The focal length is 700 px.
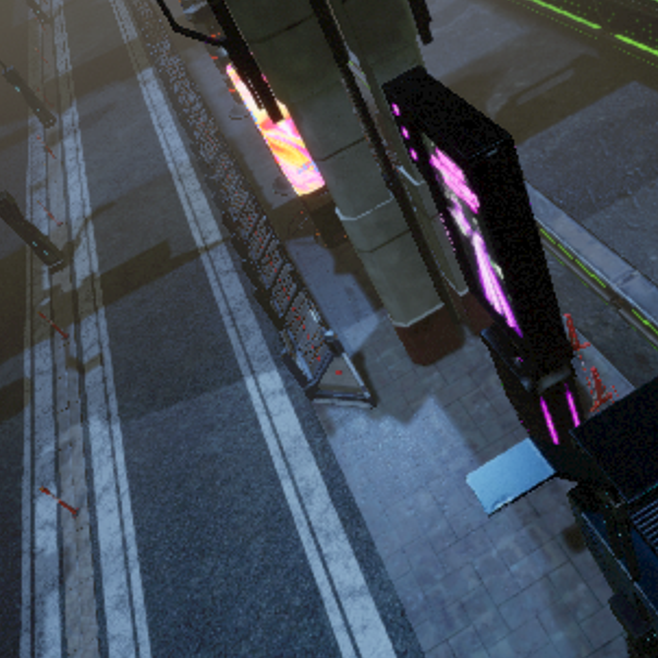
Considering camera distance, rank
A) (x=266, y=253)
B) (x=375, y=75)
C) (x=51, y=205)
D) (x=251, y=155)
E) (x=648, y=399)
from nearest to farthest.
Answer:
(x=648, y=399), (x=375, y=75), (x=266, y=253), (x=251, y=155), (x=51, y=205)

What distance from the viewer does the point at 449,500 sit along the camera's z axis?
1111 centimetres

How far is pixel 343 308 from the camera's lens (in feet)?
51.4

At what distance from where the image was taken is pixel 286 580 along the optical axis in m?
11.5

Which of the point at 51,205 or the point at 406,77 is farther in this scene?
the point at 51,205

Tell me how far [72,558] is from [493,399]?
27.1 feet

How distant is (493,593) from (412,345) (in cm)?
481

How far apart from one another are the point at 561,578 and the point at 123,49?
3410cm

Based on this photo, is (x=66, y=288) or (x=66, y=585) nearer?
(x=66, y=585)

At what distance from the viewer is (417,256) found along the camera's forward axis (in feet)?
38.6

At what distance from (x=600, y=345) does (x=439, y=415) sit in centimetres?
336

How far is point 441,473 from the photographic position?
11.5m

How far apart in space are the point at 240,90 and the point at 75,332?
24.7 ft

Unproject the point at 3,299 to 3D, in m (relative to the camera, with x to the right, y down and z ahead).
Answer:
(-9.13, -0.83, 22.43)

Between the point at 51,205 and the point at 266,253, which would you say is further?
the point at 51,205

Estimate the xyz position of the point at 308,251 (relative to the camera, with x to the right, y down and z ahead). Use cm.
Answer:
(-38, -191, 1776)

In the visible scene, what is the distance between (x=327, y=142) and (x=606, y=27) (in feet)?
51.4

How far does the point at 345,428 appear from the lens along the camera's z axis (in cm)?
1318

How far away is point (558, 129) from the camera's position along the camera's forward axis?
1892 cm

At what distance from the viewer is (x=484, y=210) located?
270 inches

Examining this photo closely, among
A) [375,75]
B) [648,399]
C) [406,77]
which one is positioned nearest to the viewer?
[648,399]

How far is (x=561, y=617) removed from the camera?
9052mm

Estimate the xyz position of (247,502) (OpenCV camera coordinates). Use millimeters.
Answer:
(-1363, 3121, 12984)
